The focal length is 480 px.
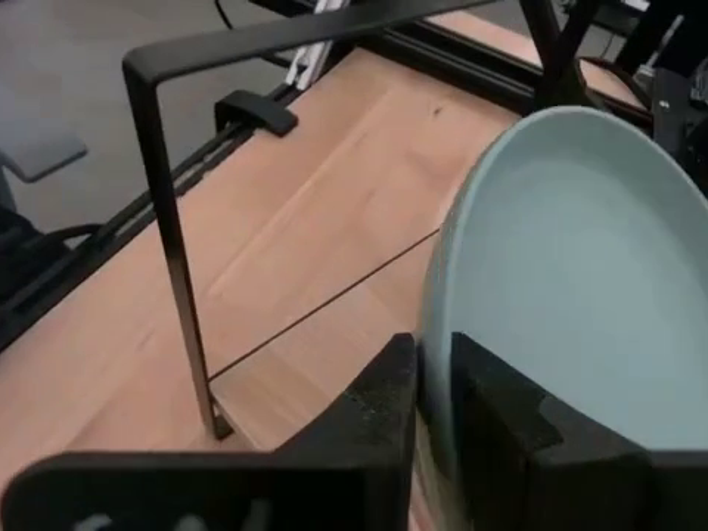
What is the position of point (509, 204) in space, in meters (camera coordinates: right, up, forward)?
(0.049, 0.019, 0.145)

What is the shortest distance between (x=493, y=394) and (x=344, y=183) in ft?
0.934

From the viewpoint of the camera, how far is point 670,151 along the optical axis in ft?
1.329

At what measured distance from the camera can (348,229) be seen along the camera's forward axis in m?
0.317

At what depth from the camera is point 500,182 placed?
143mm

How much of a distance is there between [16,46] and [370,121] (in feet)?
6.392

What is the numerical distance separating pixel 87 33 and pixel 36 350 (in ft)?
6.909

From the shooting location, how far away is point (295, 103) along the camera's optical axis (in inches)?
15.69

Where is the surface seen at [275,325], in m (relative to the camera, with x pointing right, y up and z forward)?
(-0.042, -0.032, 0.263)

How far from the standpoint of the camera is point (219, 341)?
0.251 metres

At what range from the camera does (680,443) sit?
15.1 cm

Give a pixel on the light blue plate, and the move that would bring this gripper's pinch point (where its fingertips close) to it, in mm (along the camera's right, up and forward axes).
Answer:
[614, 280], offset (74, 14, 55)

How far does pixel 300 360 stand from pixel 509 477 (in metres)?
0.147

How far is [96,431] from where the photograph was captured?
21.5 centimetres

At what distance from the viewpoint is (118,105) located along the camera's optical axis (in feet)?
5.454

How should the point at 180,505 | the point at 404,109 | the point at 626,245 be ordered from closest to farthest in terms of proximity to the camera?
the point at 180,505, the point at 626,245, the point at 404,109

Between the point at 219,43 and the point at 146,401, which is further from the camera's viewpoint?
the point at 146,401

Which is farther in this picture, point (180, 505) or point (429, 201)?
point (429, 201)
